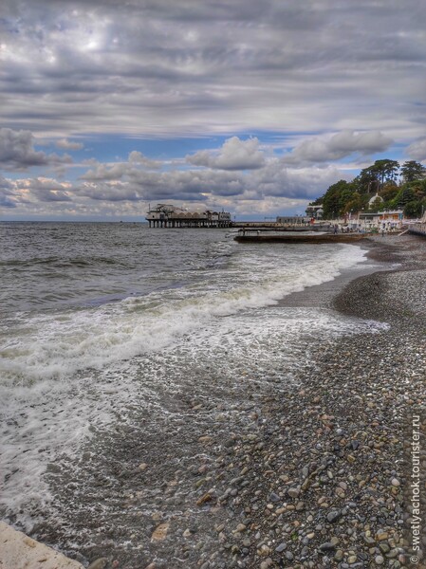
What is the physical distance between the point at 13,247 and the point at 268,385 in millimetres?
43860

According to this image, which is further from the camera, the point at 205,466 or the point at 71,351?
the point at 71,351

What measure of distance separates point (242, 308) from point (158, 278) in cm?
894

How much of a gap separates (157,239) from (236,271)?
47.1 metres

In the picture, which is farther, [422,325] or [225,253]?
[225,253]

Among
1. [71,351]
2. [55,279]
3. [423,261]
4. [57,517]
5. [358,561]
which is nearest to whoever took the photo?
[358,561]

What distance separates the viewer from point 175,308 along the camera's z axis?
11531 millimetres

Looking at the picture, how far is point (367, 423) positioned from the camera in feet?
14.6

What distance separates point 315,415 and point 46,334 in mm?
6814

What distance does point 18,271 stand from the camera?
877 inches

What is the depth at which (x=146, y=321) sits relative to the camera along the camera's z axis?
9930mm

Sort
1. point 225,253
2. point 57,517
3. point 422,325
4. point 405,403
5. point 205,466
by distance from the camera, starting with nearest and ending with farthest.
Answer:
1. point 57,517
2. point 205,466
3. point 405,403
4. point 422,325
5. point 225,253

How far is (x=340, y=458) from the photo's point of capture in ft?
12.6

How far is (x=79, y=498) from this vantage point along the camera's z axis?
358 centimetres

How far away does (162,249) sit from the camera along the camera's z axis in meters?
43.1

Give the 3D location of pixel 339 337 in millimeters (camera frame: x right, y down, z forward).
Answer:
(2948, 1230, 8383)

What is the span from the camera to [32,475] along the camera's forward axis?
3.89 metres

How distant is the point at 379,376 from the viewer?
5.90 meters

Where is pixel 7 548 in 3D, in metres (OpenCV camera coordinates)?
(-1.63, 2.09, 2.84)

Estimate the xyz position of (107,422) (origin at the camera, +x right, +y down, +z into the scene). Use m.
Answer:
(-1.44, 1.89, 4.90)

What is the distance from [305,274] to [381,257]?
15277 millimetres

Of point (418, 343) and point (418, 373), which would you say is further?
point (418, 343)

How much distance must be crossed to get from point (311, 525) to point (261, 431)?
58.4 inches
